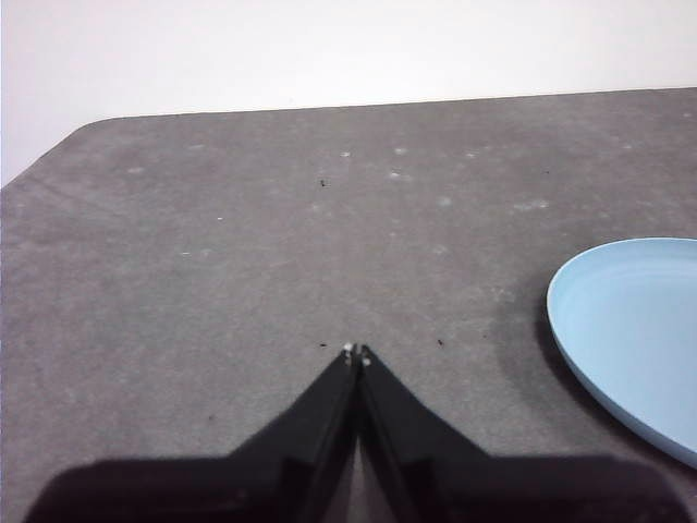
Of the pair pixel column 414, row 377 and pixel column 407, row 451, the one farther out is pixel column 414, row 377.
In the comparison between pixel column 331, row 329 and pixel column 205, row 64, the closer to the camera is pixel column 331, row 329.
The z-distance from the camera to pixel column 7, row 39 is 26.7 in.
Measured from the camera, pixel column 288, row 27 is 27.4 in away.
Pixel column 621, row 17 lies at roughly 28.2 in from the camera.
